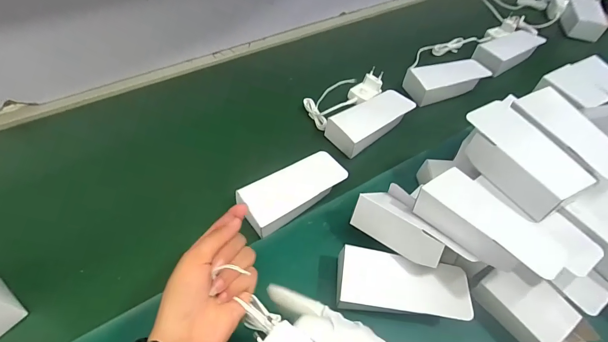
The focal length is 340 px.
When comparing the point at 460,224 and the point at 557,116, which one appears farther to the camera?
the point at 557,116

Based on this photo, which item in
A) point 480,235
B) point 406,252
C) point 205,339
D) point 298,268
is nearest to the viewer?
point 205,339

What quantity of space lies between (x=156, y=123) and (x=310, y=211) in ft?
1.00

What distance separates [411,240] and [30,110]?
25.42 inches

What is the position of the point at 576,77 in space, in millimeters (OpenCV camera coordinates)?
(470, -162, 591)

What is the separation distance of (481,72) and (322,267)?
474mm

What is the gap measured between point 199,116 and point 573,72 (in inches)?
25.78

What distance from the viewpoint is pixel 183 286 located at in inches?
10.49

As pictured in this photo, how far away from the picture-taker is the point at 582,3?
2.904 feet

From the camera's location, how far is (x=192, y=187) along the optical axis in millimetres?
585

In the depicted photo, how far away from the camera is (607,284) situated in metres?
0.40

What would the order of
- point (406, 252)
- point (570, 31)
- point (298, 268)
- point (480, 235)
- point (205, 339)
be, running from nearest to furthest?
point (205, 339) → point (480, 235) → point (406, 252) → point (298, 268) → point (570, 31)

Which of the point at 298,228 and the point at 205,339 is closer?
the point at 205,339

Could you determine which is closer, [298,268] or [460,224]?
[460,224]

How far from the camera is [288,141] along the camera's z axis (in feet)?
1.97

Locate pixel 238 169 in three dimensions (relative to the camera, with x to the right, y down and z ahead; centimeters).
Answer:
(-11.4, -0.3, 60.3)

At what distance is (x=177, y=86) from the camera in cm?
58.4

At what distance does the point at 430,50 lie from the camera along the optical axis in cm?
76.5

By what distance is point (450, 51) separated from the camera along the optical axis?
777 mm

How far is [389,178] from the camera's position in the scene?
0.54 metres

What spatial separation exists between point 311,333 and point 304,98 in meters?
0.42

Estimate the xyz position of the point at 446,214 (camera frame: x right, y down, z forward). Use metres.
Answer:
(0.154, 0.047, 0.370)

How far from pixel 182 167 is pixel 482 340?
495 mm
